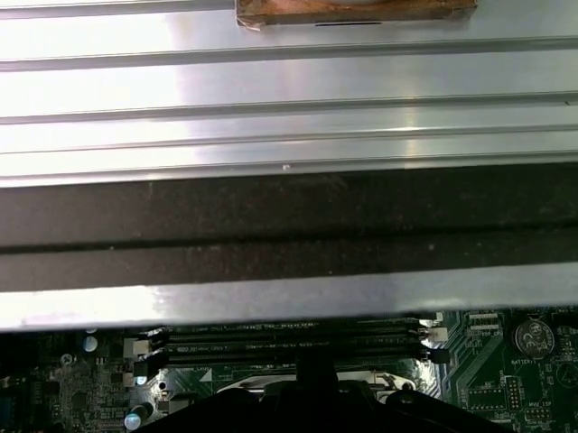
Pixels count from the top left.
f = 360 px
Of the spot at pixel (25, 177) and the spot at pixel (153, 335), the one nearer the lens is the spot at pixel (153, 335).
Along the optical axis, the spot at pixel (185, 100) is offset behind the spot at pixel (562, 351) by forty-seven millimetres.
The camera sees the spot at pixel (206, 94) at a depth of two hundred thirty-three millimetres.
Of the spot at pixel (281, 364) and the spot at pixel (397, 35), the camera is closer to the spot at pixel (281, 364).
